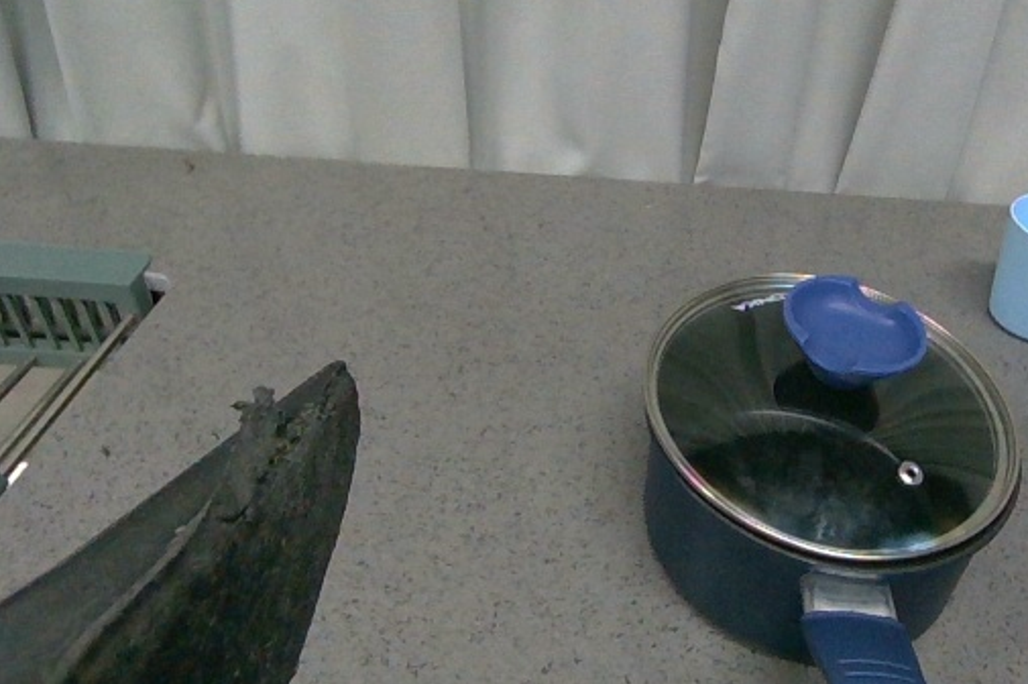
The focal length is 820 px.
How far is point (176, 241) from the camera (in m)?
0.600
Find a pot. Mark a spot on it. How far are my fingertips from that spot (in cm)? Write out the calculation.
Where the fingertips would meet: at (698, 393), depth ≈ 10.2 cm
Pot: at (817, 516), depth ≈ 31.6 cm
Forward = object depth - fingertip depth = 31.6 - 10.2 = 21.4 cm
Right of the fingertips ≈ 6.8 cm
Down from the fingertips ≈ 8.7 cm
Straight-line distance = sqrt(forward^2 + right^2 + down^2) = sqrt(21.4^2 + 6.8^2 + 8.7^2) = 24.1 cm
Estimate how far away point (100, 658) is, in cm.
5.8
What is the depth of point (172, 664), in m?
0.065
